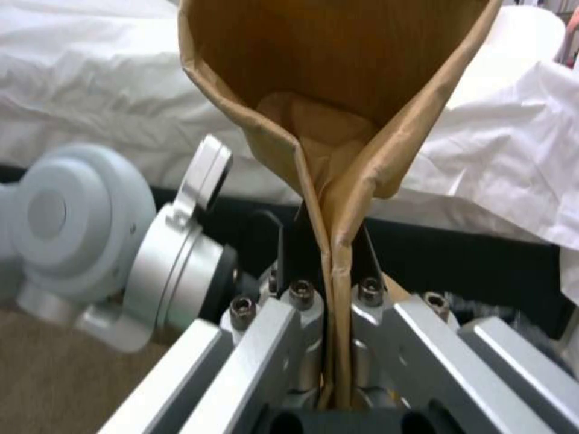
The scene depth at the point at x=58, y=296 is 8.6 inches.
Ranking the point at x=174, y=292 and the point at x=56, y=137 by depth, the farther comes out as the point at x=56, y=137.
Of the point at x=169, y=246 and the point at x=5, y=43, the one nearer the lens is the point at x=169, y=246.
The point at x=58, y=296 and the point at x=169, y=246 sit about 3.3 inches from each other.
From where the picture was taken, the point at x=565, y=234 is about 17.7 inches away.
